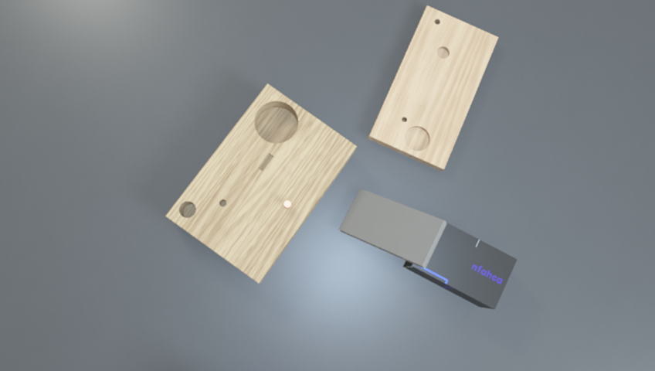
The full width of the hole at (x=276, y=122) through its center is 44 millimetres.
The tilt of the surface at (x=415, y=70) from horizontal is 0 deg.
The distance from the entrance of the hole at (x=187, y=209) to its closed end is 22 millimetres.
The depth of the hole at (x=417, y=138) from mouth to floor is 6 millimetres.
